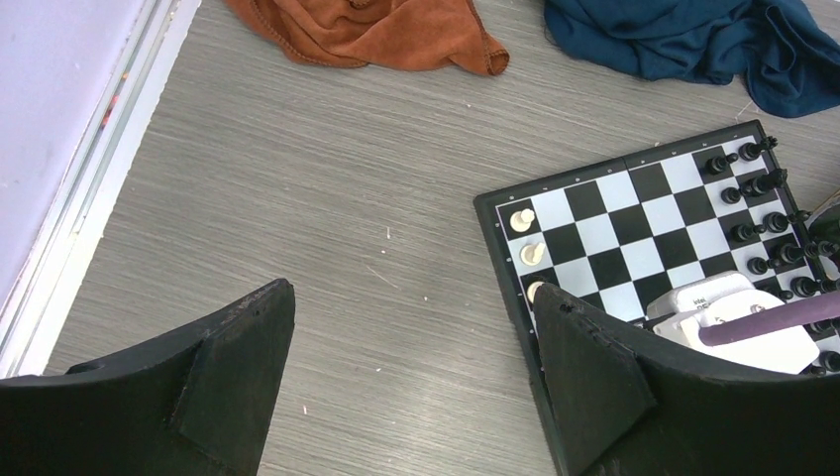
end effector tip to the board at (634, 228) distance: 30.1 cm
